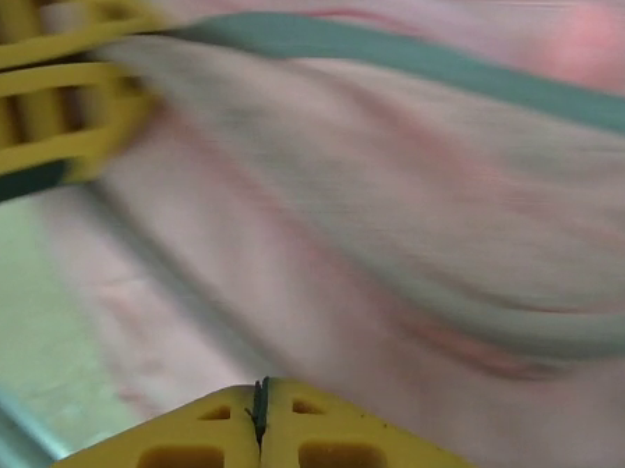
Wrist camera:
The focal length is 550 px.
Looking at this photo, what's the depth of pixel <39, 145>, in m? 0.114 m
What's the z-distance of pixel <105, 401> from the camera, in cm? 29.7 cm
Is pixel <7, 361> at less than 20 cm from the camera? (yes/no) No
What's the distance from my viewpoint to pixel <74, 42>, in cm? 12.8 cm
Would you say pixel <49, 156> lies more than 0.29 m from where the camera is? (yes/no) No
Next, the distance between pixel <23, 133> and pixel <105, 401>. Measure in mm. 224 mm
